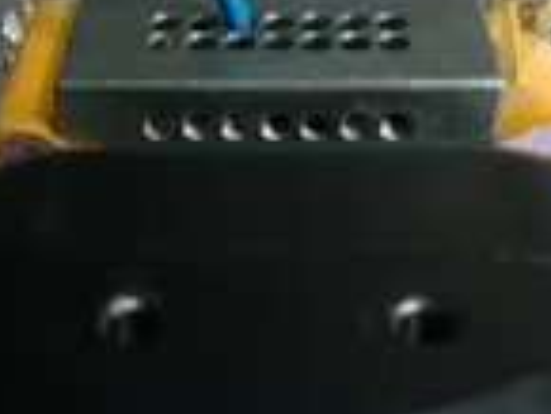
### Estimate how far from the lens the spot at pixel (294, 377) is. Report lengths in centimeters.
7.3 centimeters.

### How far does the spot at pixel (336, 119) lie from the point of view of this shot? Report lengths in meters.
0.122 meters.

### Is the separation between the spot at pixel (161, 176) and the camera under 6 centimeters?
No.

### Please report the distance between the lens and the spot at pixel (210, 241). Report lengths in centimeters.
8.3 centimeters.

